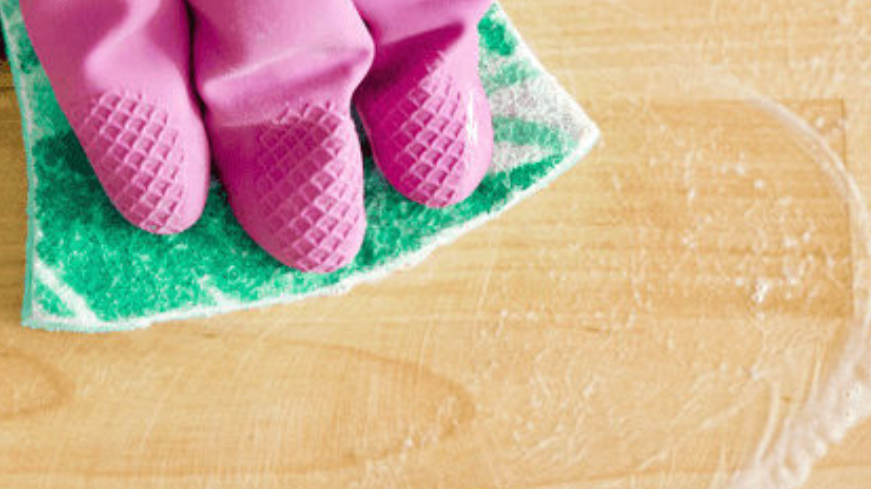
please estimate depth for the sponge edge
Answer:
~35.8 cm.
